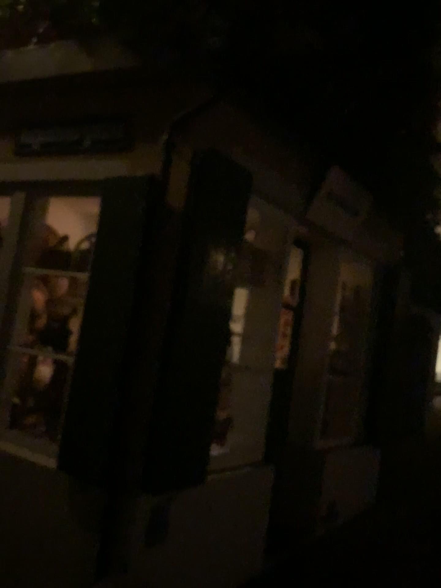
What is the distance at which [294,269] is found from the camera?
387 centimetres

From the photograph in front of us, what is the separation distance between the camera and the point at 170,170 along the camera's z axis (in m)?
2.50

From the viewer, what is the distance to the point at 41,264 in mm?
3023

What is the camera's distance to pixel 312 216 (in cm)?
361

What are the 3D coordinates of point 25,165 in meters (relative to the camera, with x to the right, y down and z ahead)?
(-1.20, -0.75, 3.07)

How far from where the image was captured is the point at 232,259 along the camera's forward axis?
268 centimetres

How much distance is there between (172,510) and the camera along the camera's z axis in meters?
2.54

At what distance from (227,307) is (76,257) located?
1003mm

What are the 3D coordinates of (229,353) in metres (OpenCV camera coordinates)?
(0.07, 0.45, 3.43)

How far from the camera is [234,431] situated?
344cm

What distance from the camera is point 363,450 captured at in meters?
4.45

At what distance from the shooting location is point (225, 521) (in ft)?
9.54

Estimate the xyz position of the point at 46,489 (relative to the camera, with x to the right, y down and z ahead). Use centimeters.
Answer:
(-91, 105, 261)

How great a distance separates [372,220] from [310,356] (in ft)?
4.25
